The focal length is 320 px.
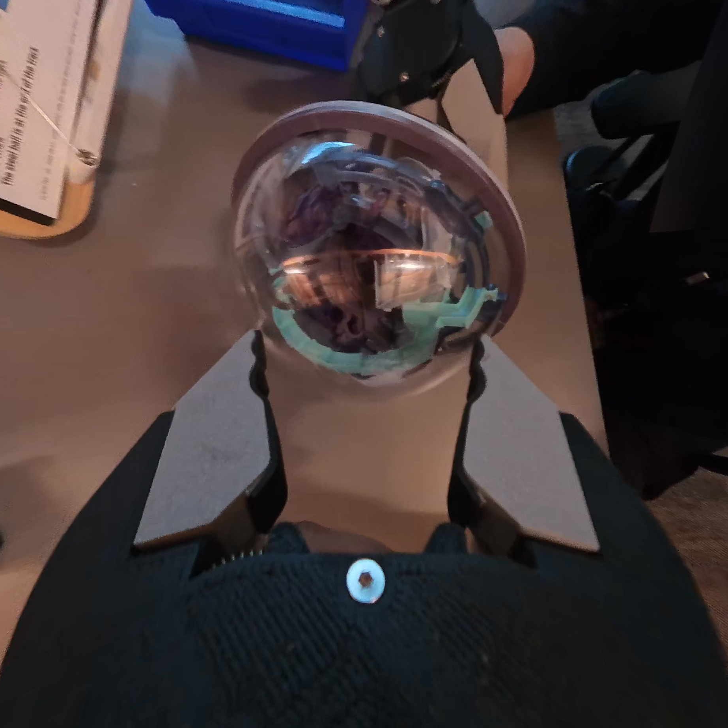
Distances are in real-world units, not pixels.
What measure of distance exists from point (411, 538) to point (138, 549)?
9.42 inches

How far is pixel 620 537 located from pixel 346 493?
0.226 m

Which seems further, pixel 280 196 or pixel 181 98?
pixel 181 98

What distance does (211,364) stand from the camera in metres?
0.283

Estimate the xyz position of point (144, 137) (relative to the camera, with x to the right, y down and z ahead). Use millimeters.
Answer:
(-222, -230, 321)

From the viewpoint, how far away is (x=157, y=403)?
0.277m

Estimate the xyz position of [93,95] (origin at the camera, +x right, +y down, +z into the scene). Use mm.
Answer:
(-225, -224, 265)

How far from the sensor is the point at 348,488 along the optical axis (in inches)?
10.42

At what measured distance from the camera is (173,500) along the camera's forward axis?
6.6 cm

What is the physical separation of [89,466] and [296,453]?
0.560ft

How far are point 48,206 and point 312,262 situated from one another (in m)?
0.261

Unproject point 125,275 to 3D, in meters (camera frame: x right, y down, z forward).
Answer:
(-0.220, -0.082, 0.297)

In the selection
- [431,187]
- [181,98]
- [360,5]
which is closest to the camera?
[431,187]

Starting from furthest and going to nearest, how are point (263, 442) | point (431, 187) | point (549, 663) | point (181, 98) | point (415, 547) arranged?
point (181, 98) → point (415, 547) → point (431, 187) → point (263, 442) → point (549, 663)

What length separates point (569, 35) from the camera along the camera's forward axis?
259 mm

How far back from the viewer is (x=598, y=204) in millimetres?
415

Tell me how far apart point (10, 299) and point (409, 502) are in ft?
1.307

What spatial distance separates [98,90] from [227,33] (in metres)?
0.144

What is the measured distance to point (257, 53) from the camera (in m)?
0.337

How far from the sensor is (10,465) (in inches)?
10.60

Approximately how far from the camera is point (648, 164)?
0.492 meters

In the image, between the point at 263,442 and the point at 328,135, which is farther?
the point at 328,135
